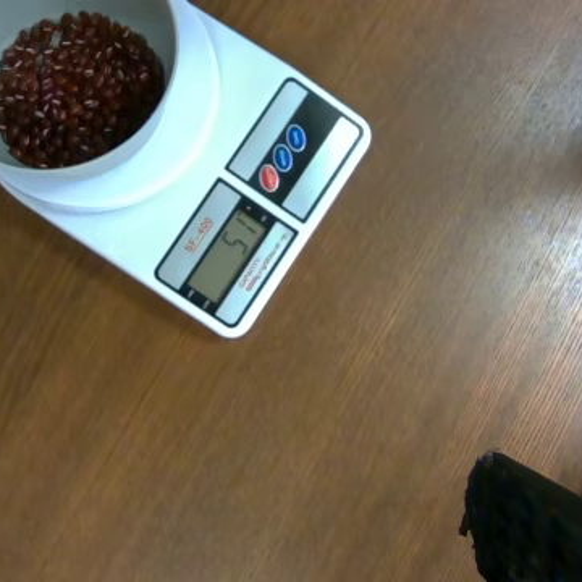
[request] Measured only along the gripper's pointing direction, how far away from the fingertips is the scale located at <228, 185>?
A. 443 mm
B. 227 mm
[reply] B.
